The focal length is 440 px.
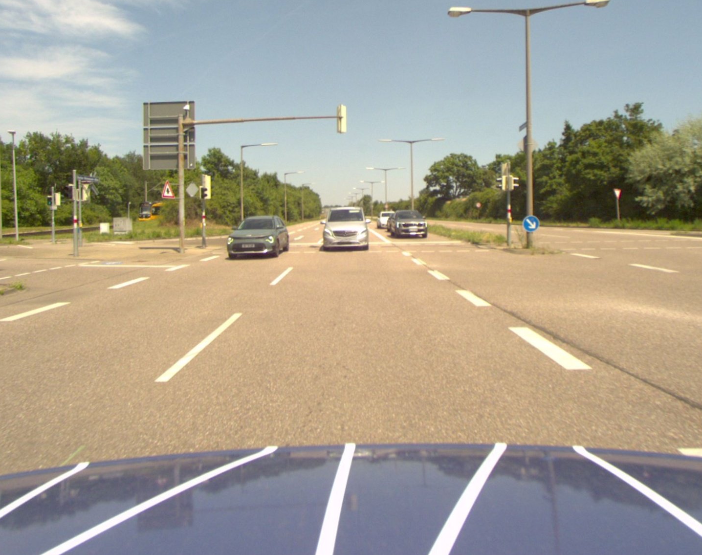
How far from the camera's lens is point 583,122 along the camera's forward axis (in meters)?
46.7

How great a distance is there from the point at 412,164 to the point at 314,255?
29.9m

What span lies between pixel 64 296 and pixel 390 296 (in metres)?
7.29

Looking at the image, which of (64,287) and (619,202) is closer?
(64,287)

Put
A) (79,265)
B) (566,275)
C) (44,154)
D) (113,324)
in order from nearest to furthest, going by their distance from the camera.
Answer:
(113,324) → (566,275) → (79,265) → (44,154)

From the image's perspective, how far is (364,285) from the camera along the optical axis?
10.1m

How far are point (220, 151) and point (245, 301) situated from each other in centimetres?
5321

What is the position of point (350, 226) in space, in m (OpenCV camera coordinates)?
(-0.01, -2.17, 18.38)

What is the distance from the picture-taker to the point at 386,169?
73.2 metres

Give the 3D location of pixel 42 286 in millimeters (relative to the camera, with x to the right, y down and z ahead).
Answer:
(-7896, 190, 11500)

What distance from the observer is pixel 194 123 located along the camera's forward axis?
18.5 meters

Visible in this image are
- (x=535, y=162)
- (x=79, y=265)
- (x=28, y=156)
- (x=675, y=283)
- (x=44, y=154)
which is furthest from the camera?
(x=28, y=156)

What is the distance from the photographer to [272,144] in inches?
1714

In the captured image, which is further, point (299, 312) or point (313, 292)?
point (313, 292)

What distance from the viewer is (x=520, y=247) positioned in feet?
58.9

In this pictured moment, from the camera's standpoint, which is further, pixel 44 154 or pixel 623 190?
pixel 44 154

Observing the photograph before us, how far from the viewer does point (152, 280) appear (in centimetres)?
1212

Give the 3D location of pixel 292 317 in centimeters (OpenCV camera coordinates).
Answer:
(-96, 63, 743)

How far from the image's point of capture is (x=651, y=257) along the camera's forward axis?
13299mm

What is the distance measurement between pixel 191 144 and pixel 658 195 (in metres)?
32.1

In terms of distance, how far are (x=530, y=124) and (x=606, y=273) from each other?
23.9ft

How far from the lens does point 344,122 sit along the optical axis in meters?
17.0

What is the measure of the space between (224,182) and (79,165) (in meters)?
26.4
